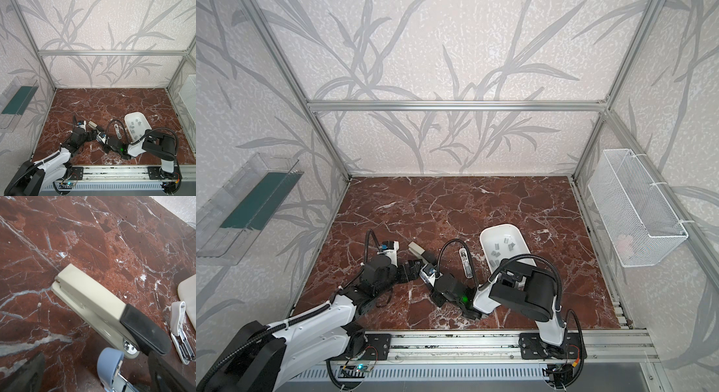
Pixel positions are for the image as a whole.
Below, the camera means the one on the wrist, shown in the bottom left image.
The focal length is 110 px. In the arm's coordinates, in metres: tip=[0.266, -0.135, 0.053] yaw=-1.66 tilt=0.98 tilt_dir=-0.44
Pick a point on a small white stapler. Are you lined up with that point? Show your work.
Small white stapler: pixel (179, 329)
Going straight down, the gripper lands at: (76, 355)
Gap right in the image ≈ 0.198 m
Gap up in the image ≈ 0.037 m
Image right, in the arm's axes = (cos(yaw), sin(yaw)) = (cos(-1.66), sin(-1.66)) = (-0.089, -0.996)
Image up, in the arm's axes = (-sin(yaw), cos(yaw)) = (0.996, -0.089)
Move = gap right × image right + gap up × image up = 0.198 × (-0.089, -0.996) + 0.037 × (0.996, -0.089) = (0.019, -0.201) m
New position = tip + move = (0.266, -0.135) + (0.019, -0.201) = (0.285, -0.336) m
Distance to move = √(0.019² + (-0.201)²) = 0.202 m
Lined up (within 0.02 m)? 0.202 ≥ 0.02, so no
